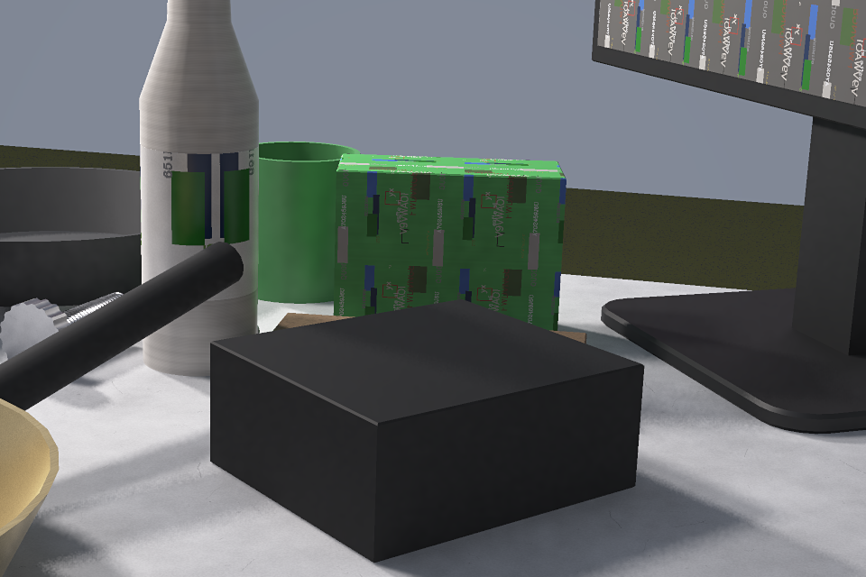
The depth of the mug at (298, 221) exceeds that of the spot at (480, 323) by 0.217 meters.
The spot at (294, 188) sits 0.885 meters from the camera.
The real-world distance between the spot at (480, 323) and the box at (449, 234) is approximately 0.148 meters.
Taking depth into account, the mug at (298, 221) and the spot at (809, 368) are 0.311 meters apart.
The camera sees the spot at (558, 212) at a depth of 0.810 meters.
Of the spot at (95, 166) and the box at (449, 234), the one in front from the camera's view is the box at (449, 234).
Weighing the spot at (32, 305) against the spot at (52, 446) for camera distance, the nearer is the spot at (52, 446).
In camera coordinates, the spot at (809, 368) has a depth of 0.778 meters.
